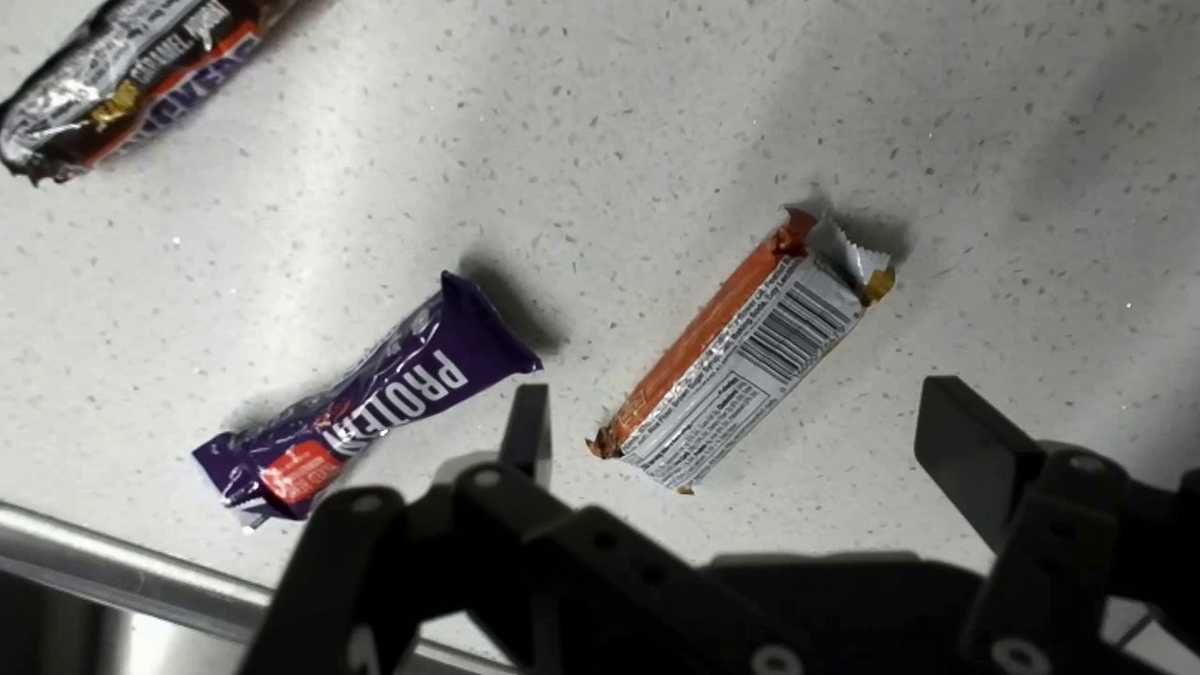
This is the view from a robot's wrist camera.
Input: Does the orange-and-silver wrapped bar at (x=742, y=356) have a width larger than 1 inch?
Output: yes
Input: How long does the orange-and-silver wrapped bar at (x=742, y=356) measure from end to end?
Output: 4.3 inches
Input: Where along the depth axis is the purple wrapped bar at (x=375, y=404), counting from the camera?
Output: 9.5 inches
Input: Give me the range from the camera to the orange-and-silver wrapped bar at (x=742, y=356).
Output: 9.0 inches
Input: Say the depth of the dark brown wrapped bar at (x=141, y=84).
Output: 7.9 inches
